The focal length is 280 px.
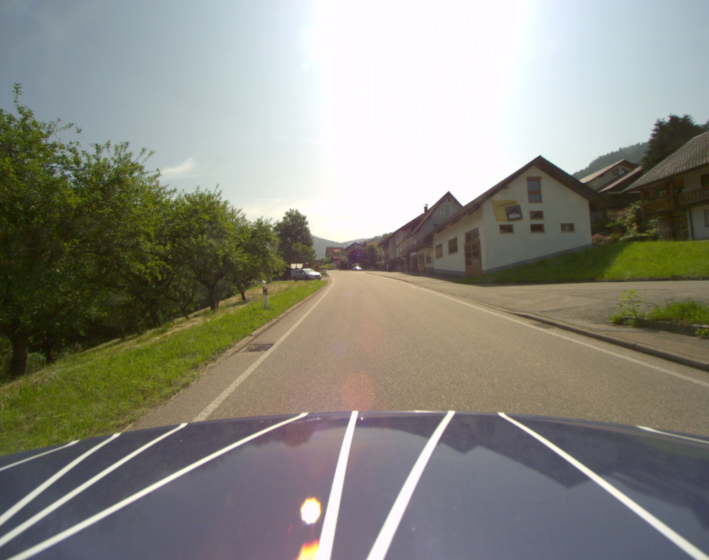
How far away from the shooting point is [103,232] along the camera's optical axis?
868cm

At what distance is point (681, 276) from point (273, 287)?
29.5m

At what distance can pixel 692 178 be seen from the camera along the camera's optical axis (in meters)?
22.5

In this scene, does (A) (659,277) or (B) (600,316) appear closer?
(B) (600,316)

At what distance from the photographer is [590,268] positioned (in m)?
15.5

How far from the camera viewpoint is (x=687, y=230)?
2313cm

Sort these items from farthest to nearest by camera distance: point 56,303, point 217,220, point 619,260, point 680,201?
point 680,201 → point 619,260 → point 217,220 → point 56,303

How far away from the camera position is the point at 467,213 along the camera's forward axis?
2210cm

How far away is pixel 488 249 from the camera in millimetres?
21578

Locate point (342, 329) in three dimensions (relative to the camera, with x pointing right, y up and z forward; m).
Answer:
(-0.31, -1.32, 7.76)

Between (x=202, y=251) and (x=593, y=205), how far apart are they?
89.9ft

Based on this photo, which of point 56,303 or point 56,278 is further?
point 56,278

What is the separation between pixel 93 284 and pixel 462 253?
2474cm

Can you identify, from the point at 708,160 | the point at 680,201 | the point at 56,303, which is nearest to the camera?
the point at 56,303

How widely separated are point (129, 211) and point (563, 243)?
86.5 ft

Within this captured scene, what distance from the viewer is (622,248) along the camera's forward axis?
57.3ft

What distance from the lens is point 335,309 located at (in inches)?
441

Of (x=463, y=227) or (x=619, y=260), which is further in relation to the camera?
(x=463, y=227)

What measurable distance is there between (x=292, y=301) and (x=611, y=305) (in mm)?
10958

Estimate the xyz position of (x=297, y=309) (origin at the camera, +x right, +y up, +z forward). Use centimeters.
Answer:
(-222, -113, 1116)

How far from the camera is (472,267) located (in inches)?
936

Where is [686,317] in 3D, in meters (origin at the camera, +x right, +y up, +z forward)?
(6.52, -0.72, 5.58)

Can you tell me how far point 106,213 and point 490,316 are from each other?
10.8 metres
